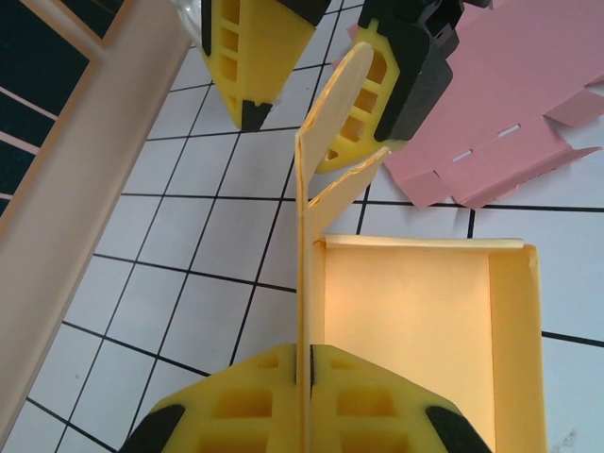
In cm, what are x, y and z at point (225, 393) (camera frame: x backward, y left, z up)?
(-6.9, 1.4, -3.0)

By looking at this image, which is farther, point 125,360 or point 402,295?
point 125,360

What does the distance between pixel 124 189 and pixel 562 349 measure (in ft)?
1.892

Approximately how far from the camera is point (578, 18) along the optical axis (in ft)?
1.131

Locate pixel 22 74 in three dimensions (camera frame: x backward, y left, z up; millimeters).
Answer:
(-488, 367, 204)

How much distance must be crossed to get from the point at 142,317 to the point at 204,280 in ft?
0.315

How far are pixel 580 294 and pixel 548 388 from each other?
69 mm

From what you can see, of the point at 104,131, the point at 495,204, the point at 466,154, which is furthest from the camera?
the point at 104,131

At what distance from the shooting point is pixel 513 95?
0.345m

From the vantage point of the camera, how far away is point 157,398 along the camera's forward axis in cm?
38.9

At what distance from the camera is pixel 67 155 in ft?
1.771

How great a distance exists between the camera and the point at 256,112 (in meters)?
0.178

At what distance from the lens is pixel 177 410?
62 millimetres

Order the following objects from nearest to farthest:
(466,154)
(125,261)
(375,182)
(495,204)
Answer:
(495,204) → (466,154) → (375,182) → (125,261)

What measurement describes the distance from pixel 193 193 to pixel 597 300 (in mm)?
435

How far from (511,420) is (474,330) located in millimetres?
47

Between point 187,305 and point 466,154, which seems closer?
point 466,154

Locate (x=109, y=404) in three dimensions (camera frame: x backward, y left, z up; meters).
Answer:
(-0.414, 0.213, -0.197)

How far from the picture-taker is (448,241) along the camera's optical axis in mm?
188

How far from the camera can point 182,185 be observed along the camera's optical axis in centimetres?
51.6

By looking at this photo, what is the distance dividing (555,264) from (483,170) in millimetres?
99

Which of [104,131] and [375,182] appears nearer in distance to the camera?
[375,182]

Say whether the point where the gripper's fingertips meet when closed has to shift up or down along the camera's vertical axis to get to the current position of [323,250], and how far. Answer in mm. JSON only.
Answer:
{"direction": "up", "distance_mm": 22}

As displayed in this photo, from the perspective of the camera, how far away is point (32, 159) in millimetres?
503

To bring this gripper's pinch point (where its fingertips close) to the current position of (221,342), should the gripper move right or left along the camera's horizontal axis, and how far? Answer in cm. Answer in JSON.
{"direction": "left", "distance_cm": 8.3}

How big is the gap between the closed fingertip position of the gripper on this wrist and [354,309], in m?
0.125

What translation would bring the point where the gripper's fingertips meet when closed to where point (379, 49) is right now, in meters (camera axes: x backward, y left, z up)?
(-0.027, -0.025, 0.093)
